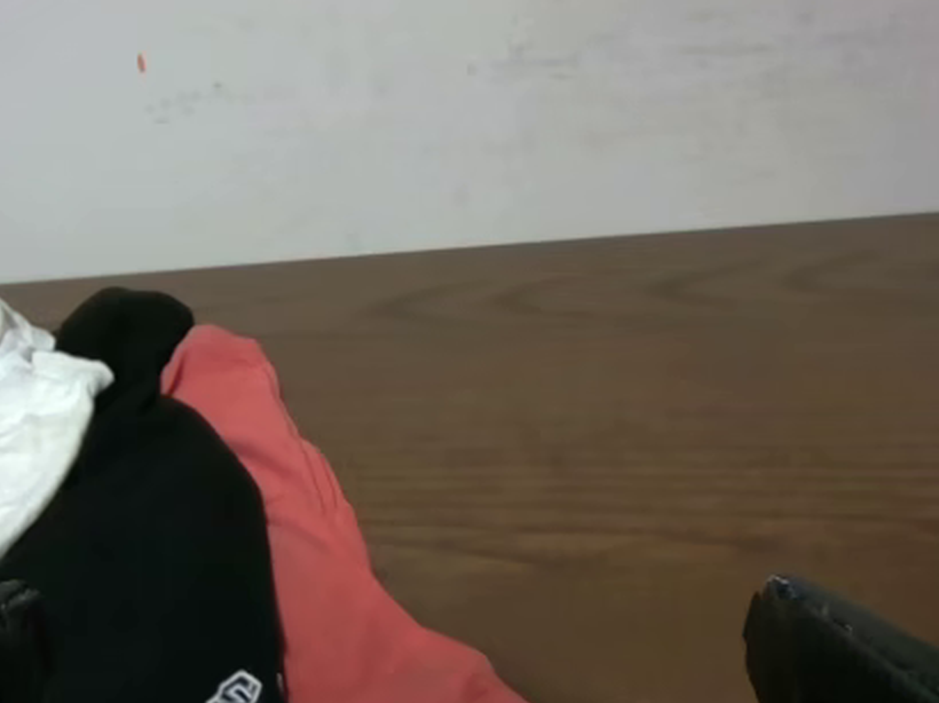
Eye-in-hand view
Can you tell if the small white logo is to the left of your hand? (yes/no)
yes
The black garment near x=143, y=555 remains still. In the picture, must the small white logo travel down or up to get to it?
up
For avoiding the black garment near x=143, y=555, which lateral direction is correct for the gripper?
right
